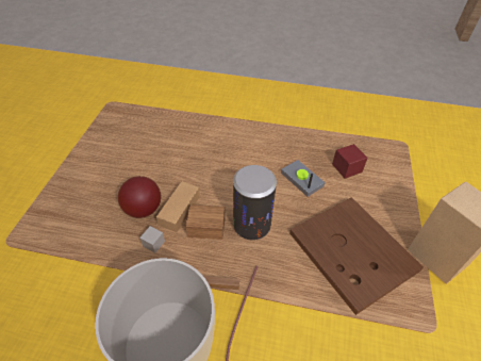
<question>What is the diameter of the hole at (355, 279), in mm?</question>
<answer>18</answer>
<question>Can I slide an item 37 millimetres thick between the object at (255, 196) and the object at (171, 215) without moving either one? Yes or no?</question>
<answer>Yes.</answer>
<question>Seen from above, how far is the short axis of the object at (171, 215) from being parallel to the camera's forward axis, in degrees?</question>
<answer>67</answer>
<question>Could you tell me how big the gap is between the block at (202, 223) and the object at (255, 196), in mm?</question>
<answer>15</answer>
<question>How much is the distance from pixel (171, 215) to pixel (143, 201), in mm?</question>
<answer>54</answer>
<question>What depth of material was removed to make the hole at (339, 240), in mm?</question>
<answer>5</answer>
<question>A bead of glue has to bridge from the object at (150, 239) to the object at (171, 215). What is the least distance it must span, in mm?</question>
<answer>20</answer>
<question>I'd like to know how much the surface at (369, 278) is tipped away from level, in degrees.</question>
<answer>0</answer>
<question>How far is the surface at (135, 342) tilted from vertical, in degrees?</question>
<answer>90</answer>
